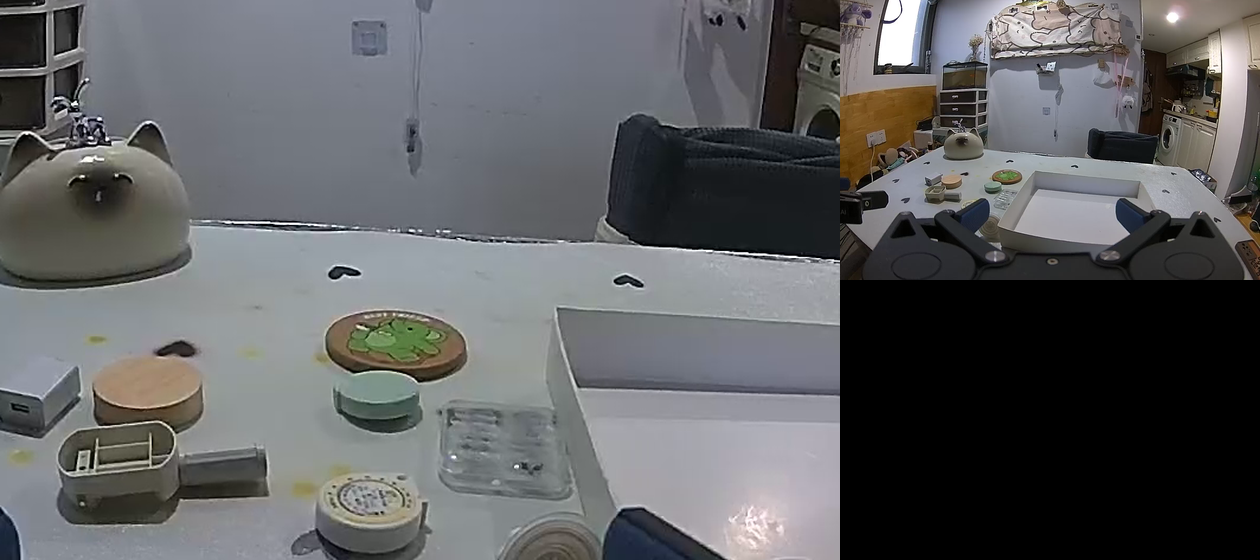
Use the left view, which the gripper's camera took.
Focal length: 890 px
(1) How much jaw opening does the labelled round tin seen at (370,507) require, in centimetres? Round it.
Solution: around 5 cm
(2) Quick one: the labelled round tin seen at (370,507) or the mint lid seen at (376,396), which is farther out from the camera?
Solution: the mint lid
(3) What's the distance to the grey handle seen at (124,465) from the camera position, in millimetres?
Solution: around 449 mm
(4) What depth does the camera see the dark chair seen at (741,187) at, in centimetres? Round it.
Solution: around 95 cm
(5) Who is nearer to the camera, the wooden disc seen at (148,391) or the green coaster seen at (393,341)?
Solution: the wooden disc
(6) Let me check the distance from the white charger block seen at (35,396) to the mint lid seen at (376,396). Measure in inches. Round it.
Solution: around 8 in
